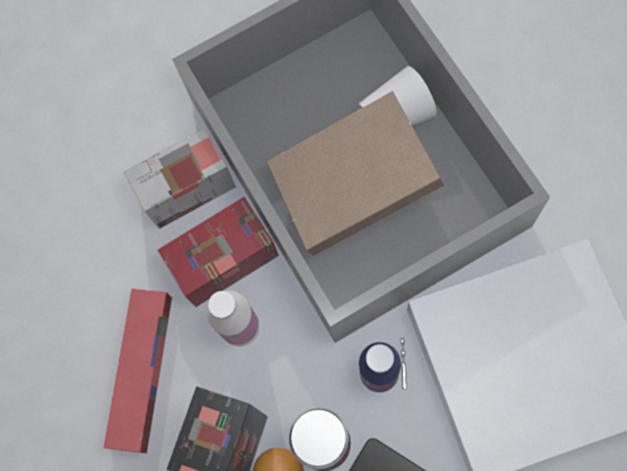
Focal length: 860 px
camera range to the box at column 138, row 371: 107.1 centimeters.
the bottle at column 232, row 318 distance from viewpoint: 99.6 centimeters.
range to the can at column 319, row 440: 94.9 centimeters.
distance camera to pixel column 583, row 392: 100.9 centimeters.
measured distance the box at column 138, row 371 to pixel column 14, row 289: 22.1 centimeters.
pixel column 432, row 92 z-depth: 117.0 centimeters.
pixel column 286, row 454 z distance from camera: 101.9 centimeters.
pixel column 14, row 289 depth value: 115.0 centimeters.
